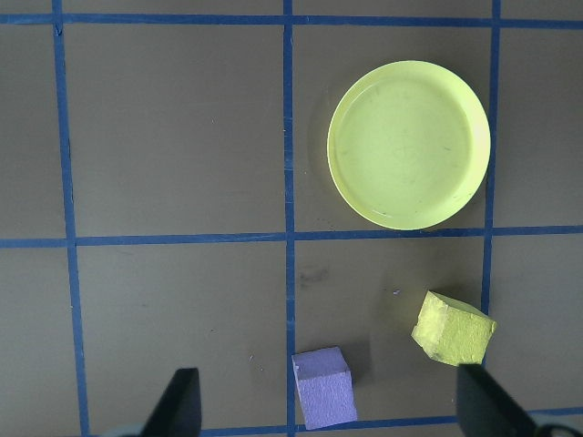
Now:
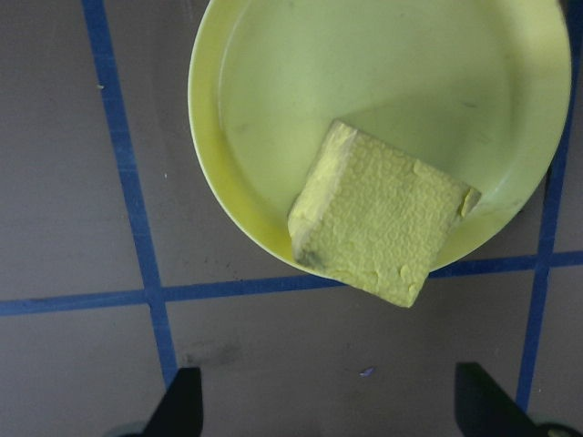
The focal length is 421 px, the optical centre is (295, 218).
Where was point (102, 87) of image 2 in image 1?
[284, 130]
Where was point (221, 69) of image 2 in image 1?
[339, 126]
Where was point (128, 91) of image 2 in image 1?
[296, 133]
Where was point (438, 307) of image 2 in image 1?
[435, 254]
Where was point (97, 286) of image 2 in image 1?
[262, 228]
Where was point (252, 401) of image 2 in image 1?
[332, 307]
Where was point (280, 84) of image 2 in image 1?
[363, 134]
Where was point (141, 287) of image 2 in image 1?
[284, 231]
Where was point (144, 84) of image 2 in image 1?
[303, 130]
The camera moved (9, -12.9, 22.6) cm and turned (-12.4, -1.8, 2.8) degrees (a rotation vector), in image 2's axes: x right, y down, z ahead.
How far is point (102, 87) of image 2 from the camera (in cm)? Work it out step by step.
In image 1: (284, 130)
Lens distortion: small
With the camera's turn undone = (284, 130) rotated by (12.4, 1.8, -2.8) degrees = (290, 29)
Shift in x = 290 - 102 = 188 px
Pixels from centre = 290 - 295 = -5 px
Depth = (focal length · move right - pixels from centre · move ahead) / shift = (421 · 9 - (-5) · 22.6) / 188 = (3789 - (-113)) / 188 = 3902 / 188 = 20.8 cm
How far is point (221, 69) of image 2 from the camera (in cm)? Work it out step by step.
In image 1: (339, 126)
Lens distortion: small
With the camera's turn undone = (339, 126) rotated by (12.4, 1.8, -2.8) degrees = (349, 21)
Shift in x = 349 - 221 = 128 px
Pixels from centre = 349 - 295 = 54 px
Depth = (focal length · move right - pixels from centre · move ahead) / shift = (421 · 9 - 54 · 22.6) / 128 = (3789 - 1220.4) / 128 = 2568.6 / 128 = 20.1 cm
